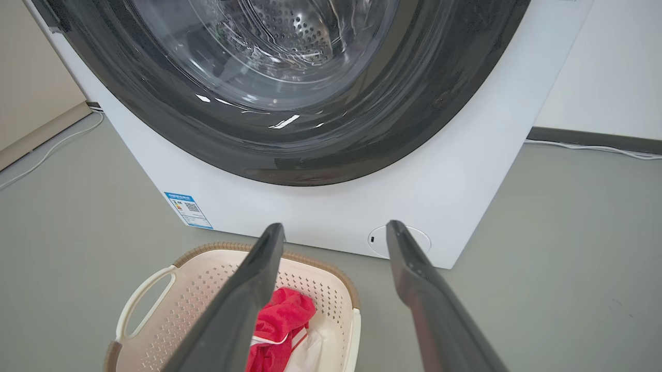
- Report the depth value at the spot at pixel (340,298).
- 382 mm
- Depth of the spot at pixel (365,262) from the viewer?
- 570 mm
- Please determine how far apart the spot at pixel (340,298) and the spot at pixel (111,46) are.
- 454 mm
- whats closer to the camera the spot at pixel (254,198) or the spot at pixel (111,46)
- the spot at pixel (111,46)
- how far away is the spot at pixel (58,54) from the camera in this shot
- 1076 mm
